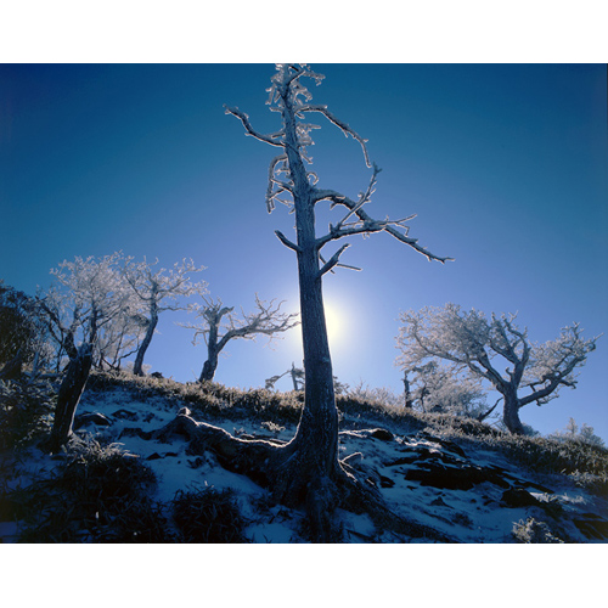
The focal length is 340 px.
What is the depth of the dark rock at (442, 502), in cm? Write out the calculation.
Edge pixels: (430, 504), (452, 507)
Actual span ~ 41.6 cm
Apparent span = sqrt((452 - 430)**2 + (507 - 504)**2) = 22 px
Depth = focal length * actual span / apparent span = 340 * 41.6 / 22 = 642.9 cm
